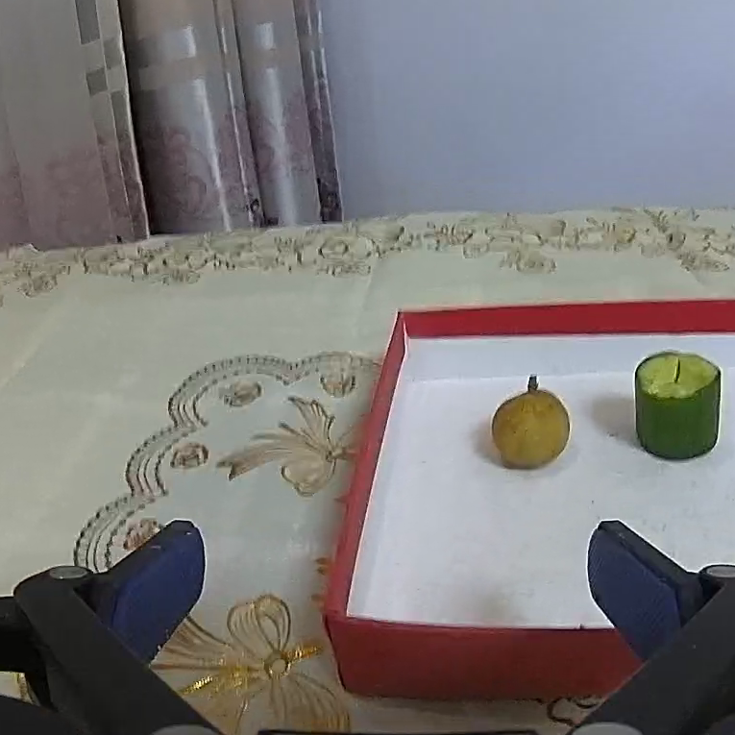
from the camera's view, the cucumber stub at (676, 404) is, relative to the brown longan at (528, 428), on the right.
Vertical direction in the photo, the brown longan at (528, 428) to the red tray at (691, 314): up.
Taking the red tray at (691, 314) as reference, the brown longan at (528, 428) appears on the left side in the photo.
